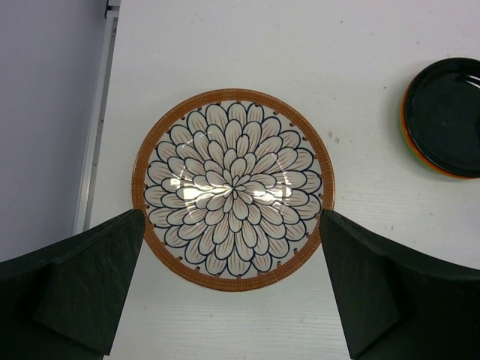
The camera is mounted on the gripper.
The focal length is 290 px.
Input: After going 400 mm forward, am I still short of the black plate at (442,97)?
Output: nope
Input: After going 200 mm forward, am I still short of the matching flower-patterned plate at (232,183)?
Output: nope
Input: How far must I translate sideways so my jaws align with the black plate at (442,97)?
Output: 10.1 in right
